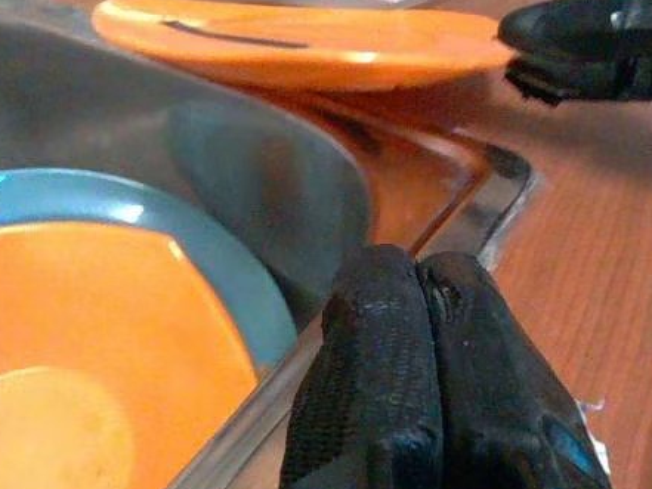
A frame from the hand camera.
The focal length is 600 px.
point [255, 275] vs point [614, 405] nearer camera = point [614, 405]
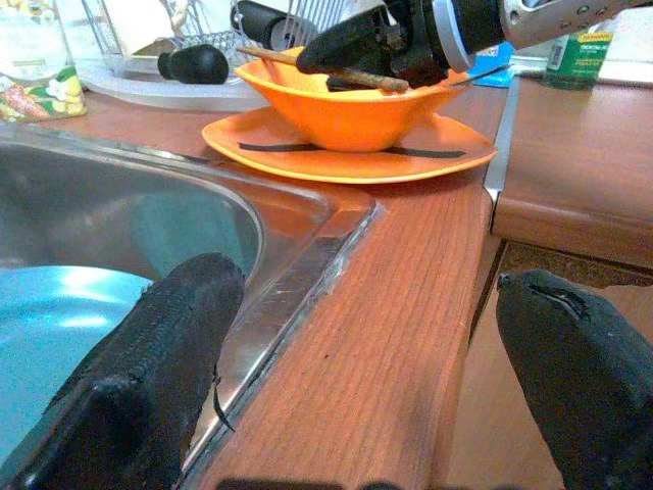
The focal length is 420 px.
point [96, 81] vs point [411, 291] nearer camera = point [411, 291]
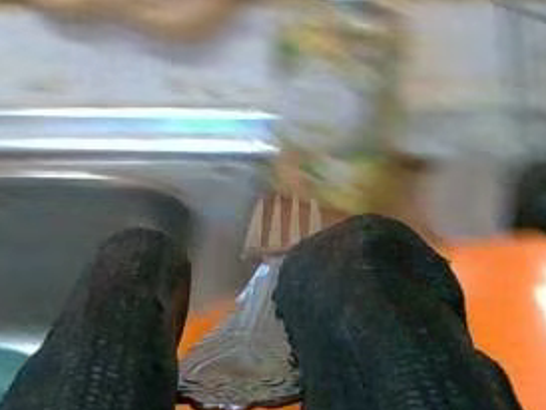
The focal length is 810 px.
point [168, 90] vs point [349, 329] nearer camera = point [349, 329]
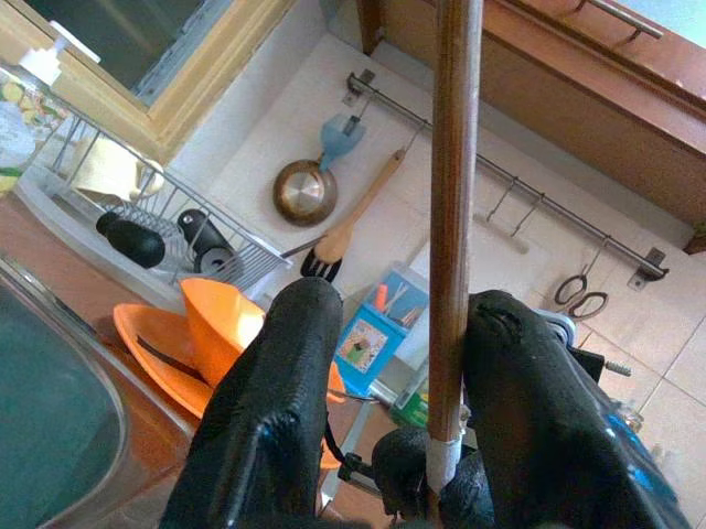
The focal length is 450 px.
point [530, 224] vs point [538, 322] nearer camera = point [538, 322]
